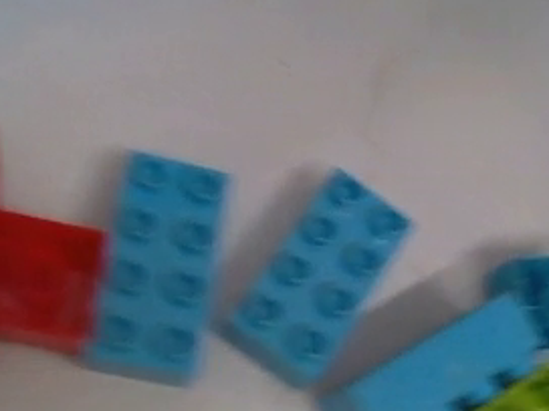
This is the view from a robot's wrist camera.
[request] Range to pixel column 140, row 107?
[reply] 265 mm
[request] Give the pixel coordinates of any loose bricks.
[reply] column 317, row 277
